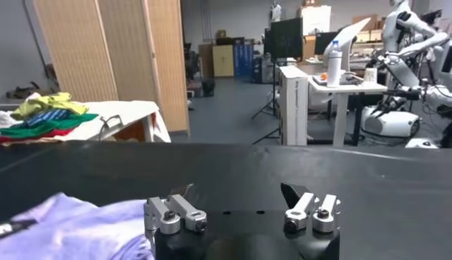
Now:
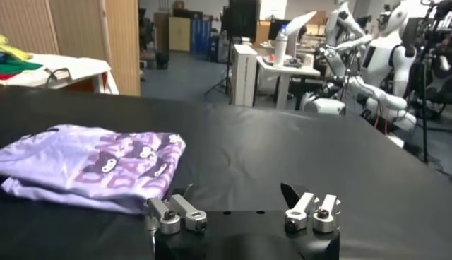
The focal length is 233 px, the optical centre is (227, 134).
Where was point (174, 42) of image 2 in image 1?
[219, 69]
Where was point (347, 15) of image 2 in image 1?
[409, 15]
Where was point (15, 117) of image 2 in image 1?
[64, 181]
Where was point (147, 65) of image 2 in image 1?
[194, 94]
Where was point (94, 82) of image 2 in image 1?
[144, 123]
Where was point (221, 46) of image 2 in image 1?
[265, 68]
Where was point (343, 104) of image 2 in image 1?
[415, 116]
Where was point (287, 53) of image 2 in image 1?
[341, 69]
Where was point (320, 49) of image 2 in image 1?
[379, 58]
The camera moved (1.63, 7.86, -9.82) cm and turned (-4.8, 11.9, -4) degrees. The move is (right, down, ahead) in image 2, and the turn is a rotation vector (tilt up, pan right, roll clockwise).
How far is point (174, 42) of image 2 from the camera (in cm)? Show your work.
In image 1: (219, 69)
Lens distortion: small
Corrected for the turn = (219, 69) rotated by (4.8, -11.9, 4) degrees = (174, 43)
Disparity in y = 43 - 42 = 1 px, too small to triangulate
Depth by eye ≈ 744.9 cm
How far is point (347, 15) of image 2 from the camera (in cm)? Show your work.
In image 1: (409, 15)
Lens distortion: small
Corrected for the turn = (409, 15) rotated by (4.8, -11.9, 4) degrees = (354, 17)
Disparity in x = 354 - 347 = 7 px, too small to triangulate
Depth by eye ≈ 247.2 cm
